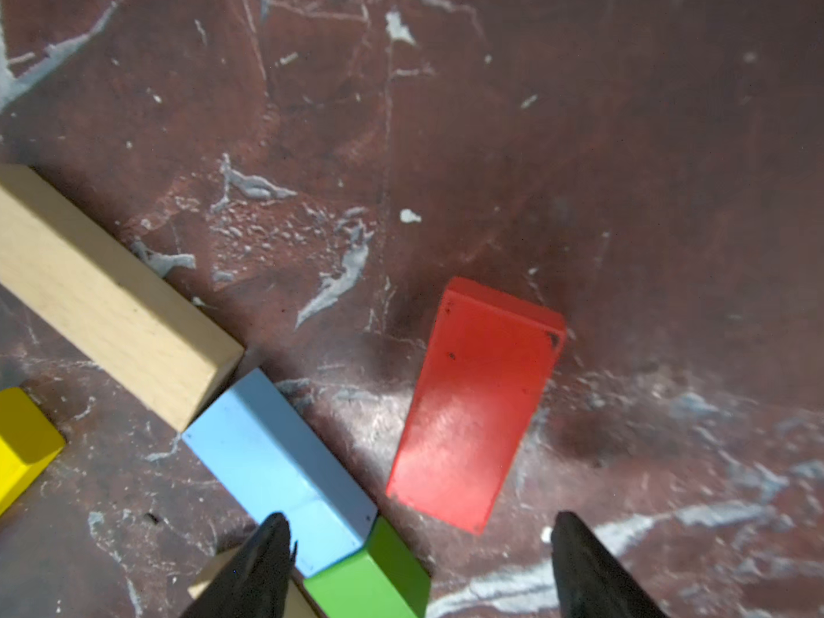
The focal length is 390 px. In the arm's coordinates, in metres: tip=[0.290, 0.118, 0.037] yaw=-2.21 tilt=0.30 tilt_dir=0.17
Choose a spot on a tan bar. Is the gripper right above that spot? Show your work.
Tan bar: at (94, 293)
Going straight down, the gripper lands at: (433, 490)
Error right in the image ~ -0.102 m
Error up in the image ~ 0.047 m
Image right, in the arm's axes = (cos(yaw), sin(yaw)) = (cos(-2.21), sin(-2.21)) = (-0.597, -0.803)
Image up, in the arm's axes = (-sin(yaw), cos(yaw)) = (0.803, -0.597)
Move = error right * image right + error up * image up = -0.102 * (-0.597, -0.803) + 0.047 * (0.803, -0.597) = (0.099, 0.054) m
Target = tip + move = (0.290, 0.118) + (0.099, 0.054) = (0.389, 0.172) m
Distance to move = sqrt(0.099**2 + 0.054**2) = 0.113 m
Lined up (within 0.02 m)? 0.113 >= 0.02, so no
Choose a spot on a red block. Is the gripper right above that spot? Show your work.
Red block: at (474, 406)
Going straight down, the gripper lands at: (433, 490)
Error right in the image ~ 0.011 m
Error up in the image ~ 0.026 m
Image right, in the arm's axes = (cos(yaw), sin(yaw)) = (cos(-2.21), sin(-2.21)) = (-0.597, -0.803)
Image up, in the arm's axes = (-sin(yaw), cos(yaw)) = (0.803, -0.597)
Move = error right * image right + error up * image up = 0.011 * (-0.597, -0.803) + 0.026 * (0.803, -0.597) = (0.014, -0.024) m
Target = tip + move = (0.290, 0.118) + (0.014, -0.024) = (0.304, 0.094) m
Distance to move = sqrt(0.014**2 + (-0.024)**2) = 0.028 m
Lined up (within 0.02 m)? 0.028 >= 0.02, so no
